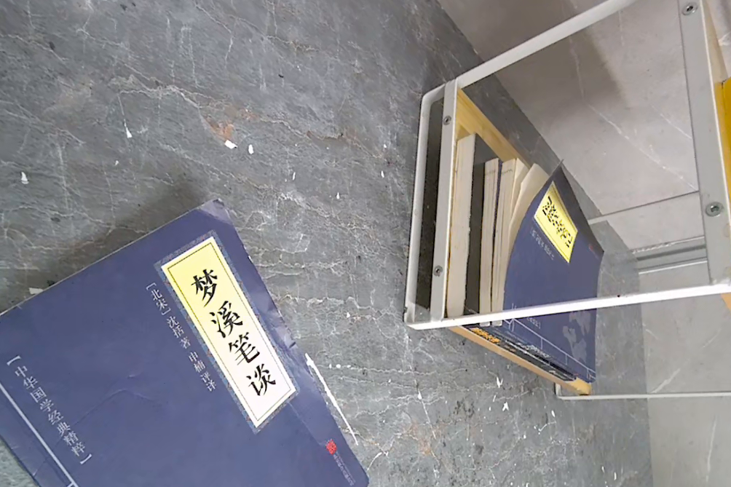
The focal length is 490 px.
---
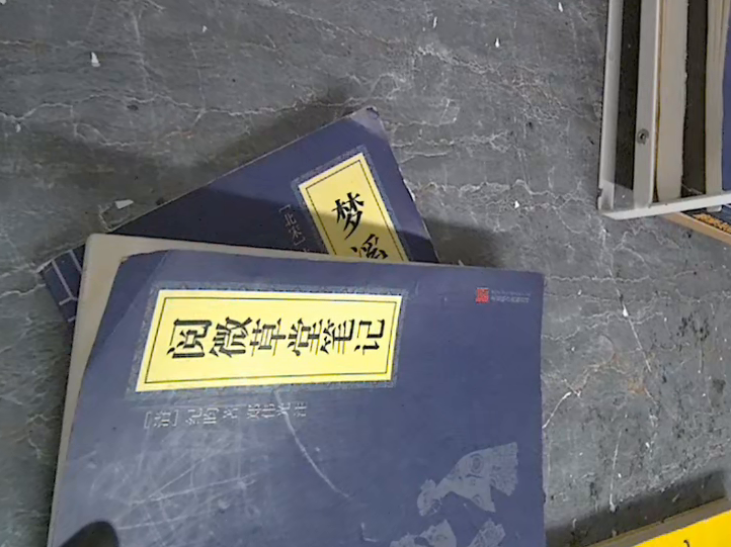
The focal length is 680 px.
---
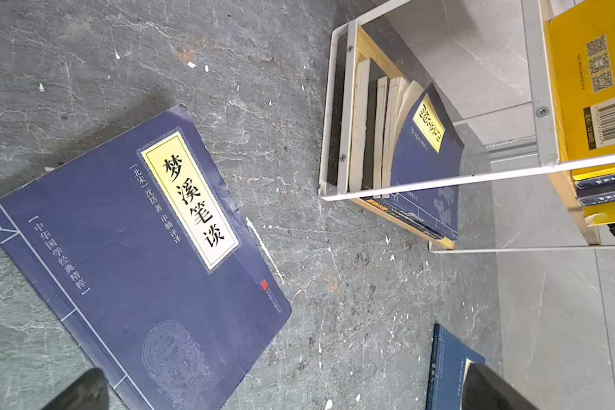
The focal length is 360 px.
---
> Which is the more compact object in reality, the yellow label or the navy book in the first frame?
yellow label
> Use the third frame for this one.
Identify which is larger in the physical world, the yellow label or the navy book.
navy book
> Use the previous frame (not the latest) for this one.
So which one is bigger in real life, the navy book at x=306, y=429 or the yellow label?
navy book
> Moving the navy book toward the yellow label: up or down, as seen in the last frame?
up
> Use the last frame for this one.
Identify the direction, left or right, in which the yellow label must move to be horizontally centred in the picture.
right
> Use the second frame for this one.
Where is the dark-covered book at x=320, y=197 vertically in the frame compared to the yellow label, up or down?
up
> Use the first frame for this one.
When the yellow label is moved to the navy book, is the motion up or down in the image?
down
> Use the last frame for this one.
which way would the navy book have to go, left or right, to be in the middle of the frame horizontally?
right
